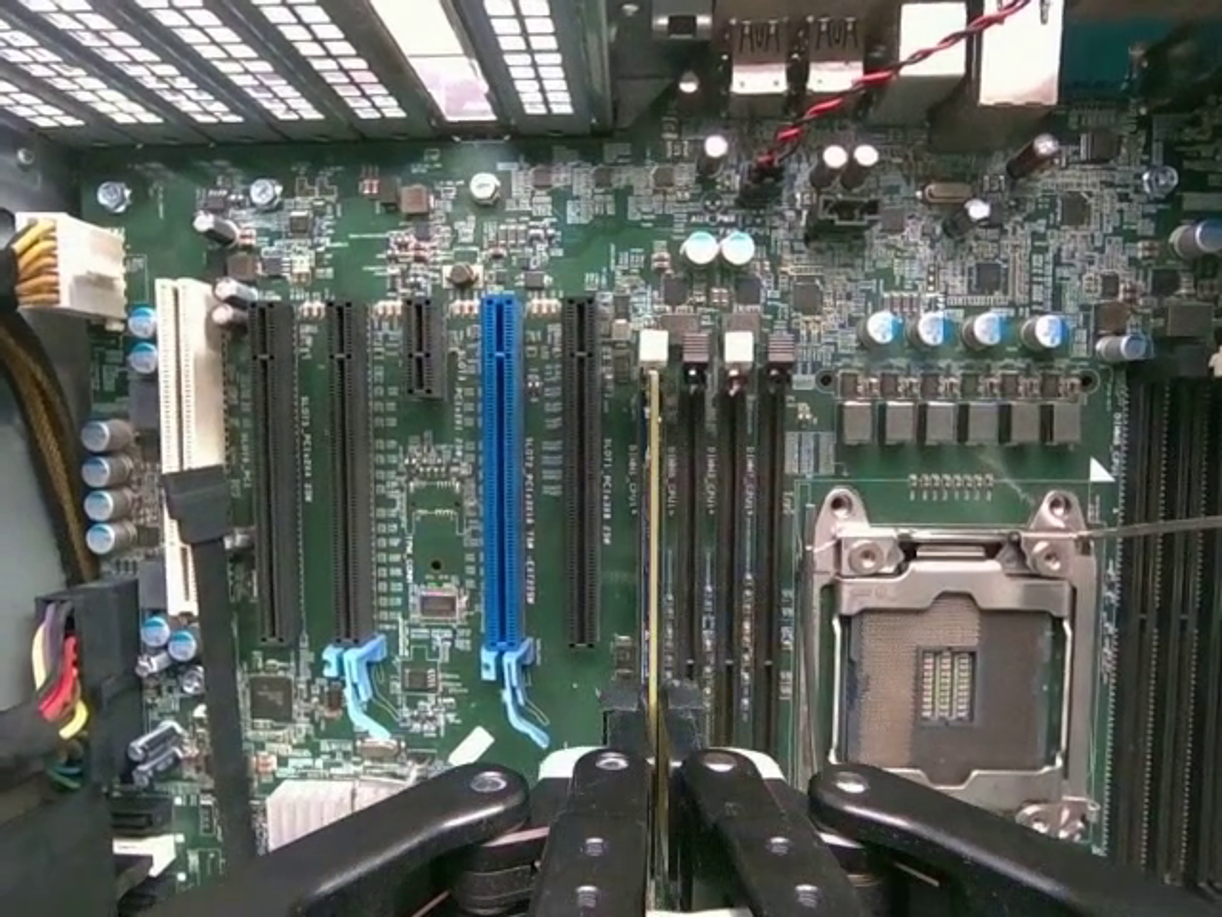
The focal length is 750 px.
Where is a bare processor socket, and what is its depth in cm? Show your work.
Location: (946, 669)
Opposite edges: (802, 659), (1094, 664)
Apparent size = √((1094 - 802)² + (664 - 659)²) = 292 px
True size ≈ 7.7 cm
Distance from the camera = focal length · true size / apparent size = 750 · 7.7 / 292 = 19.8 cm
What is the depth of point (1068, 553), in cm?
19.1
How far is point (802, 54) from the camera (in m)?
0.178
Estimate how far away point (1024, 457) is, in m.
0.193
